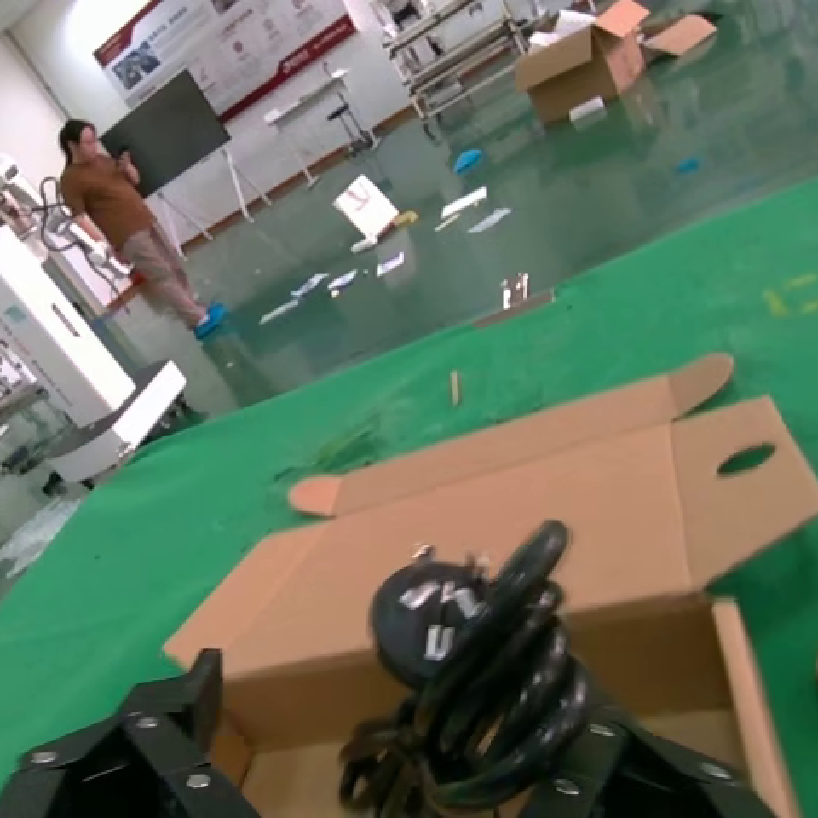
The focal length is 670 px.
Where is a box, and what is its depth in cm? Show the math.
Pixel: (595, 60)
Edge pixels: (573, 33), (611, 99)
Size in the image = √((611 − 573)² + (99 − 33)²) = 76 px
True size ≈ 40.2 cm
Depth = focal length × true size / size in the image = 670 × 40.2 / 76 = 354.4 cm
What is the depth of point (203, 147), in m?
7.044
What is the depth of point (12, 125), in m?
7.090
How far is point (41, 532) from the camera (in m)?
3.027
